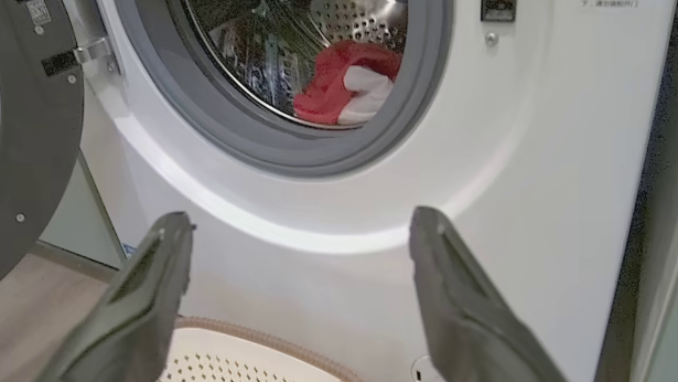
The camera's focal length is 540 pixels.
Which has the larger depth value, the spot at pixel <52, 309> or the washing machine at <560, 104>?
The spot at pixel <52, 309> is further.
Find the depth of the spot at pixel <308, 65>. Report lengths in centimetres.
About 78.1 centimetres from the camera.
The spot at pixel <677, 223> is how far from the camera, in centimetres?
39.0 centimetres, roughly.
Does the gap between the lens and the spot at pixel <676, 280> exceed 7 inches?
yes
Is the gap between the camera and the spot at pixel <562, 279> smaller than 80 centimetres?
yes
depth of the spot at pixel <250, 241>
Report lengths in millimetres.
Approximately 599 millimetres.
